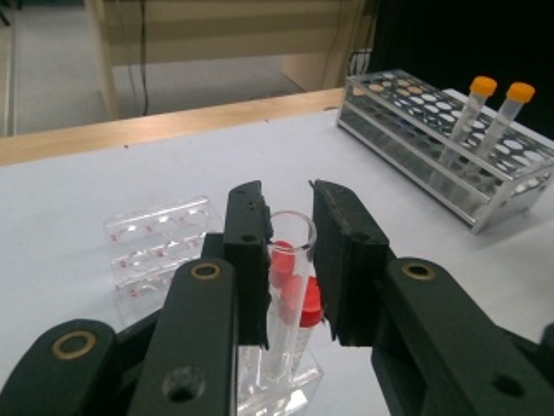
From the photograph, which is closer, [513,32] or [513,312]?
[513,312]

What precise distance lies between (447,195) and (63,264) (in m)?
0.391

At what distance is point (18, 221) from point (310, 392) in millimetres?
306

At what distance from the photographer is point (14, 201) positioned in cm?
35.2

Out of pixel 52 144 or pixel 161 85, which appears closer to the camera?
pixel 52 144

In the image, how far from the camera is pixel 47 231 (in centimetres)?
33.1

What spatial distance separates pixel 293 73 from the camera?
7.708ft

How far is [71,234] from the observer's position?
0.331m

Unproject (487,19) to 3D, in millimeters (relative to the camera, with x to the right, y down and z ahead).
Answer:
(621, -557, 1155)

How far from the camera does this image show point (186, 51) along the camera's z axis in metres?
1.527

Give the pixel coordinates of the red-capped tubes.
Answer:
[312,304]

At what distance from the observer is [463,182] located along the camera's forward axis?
0.403 m

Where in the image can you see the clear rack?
(151, 234)

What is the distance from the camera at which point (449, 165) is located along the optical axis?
41.9 cm

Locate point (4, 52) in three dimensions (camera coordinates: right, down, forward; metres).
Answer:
(-1.754, -0.999, 2.275)

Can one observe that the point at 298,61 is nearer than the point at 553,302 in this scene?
No

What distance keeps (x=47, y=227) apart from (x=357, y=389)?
0.297m

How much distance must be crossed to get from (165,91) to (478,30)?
4.968 feet

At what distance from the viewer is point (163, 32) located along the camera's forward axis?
1.437 meters
